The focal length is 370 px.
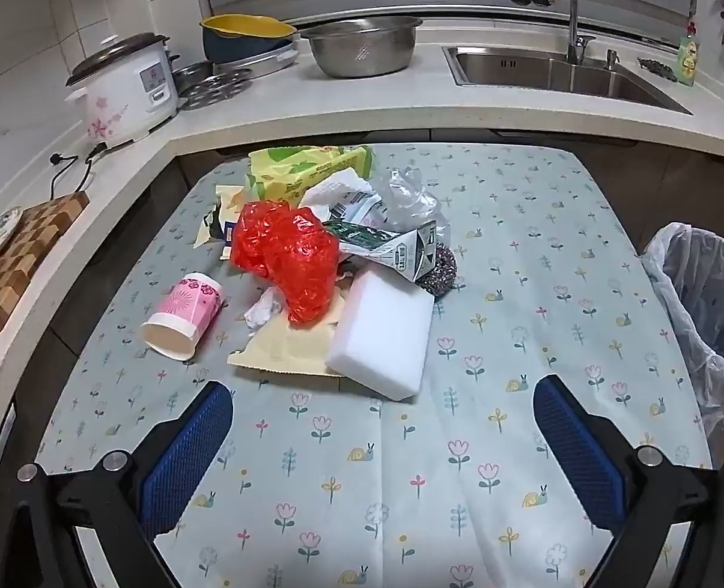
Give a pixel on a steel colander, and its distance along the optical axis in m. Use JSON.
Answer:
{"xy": [360, 44], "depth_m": 0.625}

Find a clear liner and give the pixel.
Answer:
(721, 315)

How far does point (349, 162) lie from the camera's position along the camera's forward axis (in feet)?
1.39

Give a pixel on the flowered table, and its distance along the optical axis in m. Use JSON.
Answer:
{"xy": [498, 242], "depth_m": 0.399}

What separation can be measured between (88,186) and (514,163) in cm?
78.0

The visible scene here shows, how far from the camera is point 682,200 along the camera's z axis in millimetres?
582

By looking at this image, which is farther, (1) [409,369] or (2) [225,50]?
(2) [225,50]

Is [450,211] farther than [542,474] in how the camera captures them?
Yes

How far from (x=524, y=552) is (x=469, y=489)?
0.218 feet

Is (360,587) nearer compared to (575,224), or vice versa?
(360,587)

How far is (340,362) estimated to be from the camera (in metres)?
0.27

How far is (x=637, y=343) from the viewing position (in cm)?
28.0

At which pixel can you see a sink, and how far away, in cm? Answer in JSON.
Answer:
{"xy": [553, 71], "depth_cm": 82.4}

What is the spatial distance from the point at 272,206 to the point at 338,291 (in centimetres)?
9.8

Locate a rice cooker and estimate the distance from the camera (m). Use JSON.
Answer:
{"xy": [129, 83], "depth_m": 0.565}

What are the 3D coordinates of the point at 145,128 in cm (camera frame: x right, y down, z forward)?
(-48.8, -35.6, 65.8)

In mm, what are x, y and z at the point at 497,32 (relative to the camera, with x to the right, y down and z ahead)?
(395, -773, 840)

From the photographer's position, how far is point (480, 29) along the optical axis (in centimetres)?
84.6

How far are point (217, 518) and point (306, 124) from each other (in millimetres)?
584

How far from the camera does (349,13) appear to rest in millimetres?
891

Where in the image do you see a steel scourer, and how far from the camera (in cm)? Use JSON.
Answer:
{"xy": [438, 272], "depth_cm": 34.1}

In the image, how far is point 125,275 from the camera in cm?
54.2

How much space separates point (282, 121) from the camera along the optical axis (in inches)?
23.02
